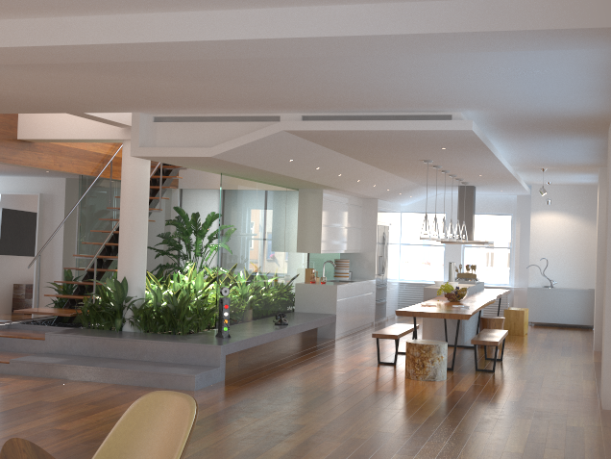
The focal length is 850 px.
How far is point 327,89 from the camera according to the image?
22.4 ft

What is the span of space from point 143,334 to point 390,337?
2.90 meters

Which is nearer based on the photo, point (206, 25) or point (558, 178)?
point (206, 25)

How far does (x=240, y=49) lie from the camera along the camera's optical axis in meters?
5.15

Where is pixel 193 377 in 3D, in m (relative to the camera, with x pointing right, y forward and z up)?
(-1.08, 8.27, -1.43)

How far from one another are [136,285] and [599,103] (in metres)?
5.55

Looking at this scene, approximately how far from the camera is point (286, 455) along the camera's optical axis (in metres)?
5.91

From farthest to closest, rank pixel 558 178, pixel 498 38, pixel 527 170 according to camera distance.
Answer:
pixel 558 178 → pixel 527 170 → pixel 498 38

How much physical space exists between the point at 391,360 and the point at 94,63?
601 centimetres

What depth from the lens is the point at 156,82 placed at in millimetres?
6854

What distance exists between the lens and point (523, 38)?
4.57 metres

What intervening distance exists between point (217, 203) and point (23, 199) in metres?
3.12

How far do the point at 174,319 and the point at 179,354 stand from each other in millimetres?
778

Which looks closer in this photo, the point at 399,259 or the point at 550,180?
the point at 550,180

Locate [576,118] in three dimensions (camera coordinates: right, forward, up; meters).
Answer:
(2.53, 7.86, 1.03)

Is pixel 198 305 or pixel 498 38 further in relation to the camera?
pixel 198 305

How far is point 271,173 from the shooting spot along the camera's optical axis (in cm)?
1026

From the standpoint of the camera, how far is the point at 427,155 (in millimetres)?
9929

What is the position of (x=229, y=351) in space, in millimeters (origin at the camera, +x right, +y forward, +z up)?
(-803, 9030, -1287)

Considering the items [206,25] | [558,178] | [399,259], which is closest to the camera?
[206,25]

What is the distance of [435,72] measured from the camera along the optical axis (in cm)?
600

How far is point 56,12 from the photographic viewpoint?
5.14m

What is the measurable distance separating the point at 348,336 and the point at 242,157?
17.4 ft
